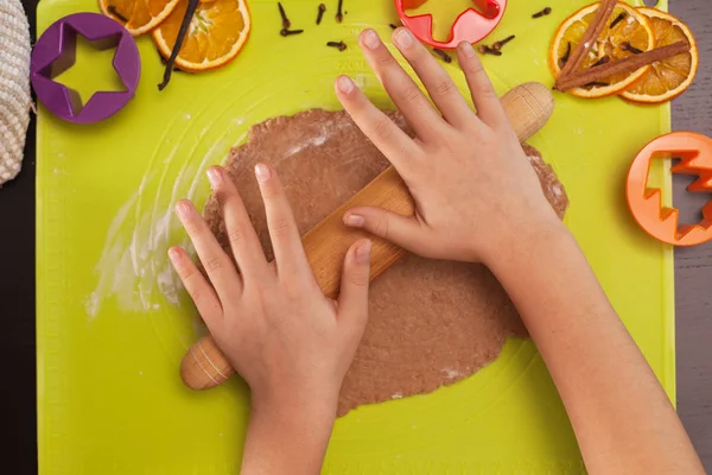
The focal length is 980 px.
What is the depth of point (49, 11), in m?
0.603
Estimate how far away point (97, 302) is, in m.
0.602
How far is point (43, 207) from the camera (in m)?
0.600
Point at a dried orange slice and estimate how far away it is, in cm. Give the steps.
Location: (666, 69)
Edge pixels: (655, 102), (675, 18)
Span in pixels = √((675 − 655)² + (102 − 18)²) = 86 px
Actual span ≈ 5.3 cm
Depth = focal length × actual span ÷ span in pixels = 980 × 5.3 ÷ 86 = 60.4 cm
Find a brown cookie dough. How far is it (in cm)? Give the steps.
Location: (412, 291)
Edge pixels: (266, 124), (476, 369)
Span in pixels = √((476 − 266)² + (369 − 124)²) = 323 px
Actual span ≈ 19.8 cm
Depth = focal length × actual span ÷ span in pixels = 980 × 19.8 ÷ 323 = 60.1 cm
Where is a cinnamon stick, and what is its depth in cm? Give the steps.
Location: (621, 65)
Edge pixels: (554, 87), (688, 44)
Span in pixels = √((688 − 554)² + (87 − 44)²) = 141 px
Actual span ≈ 8.5 cm
Depth = focal length × actual span ÷ span in pixels = 980 × 8.5 ÷ 141 = 59.1 cm
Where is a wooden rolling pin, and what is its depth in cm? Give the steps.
Location: (341, 236)
Edge pixels: (180, 375), (544, 87)
Span in pixels = √((544 − 180)² + (375 − 87)²) = 464 px
Actual span ≈ 26.8 cm
Depth = focal length × actual span ÷ span in pixels = 980 × 26.8 ÷ 464 = 56.6 cm
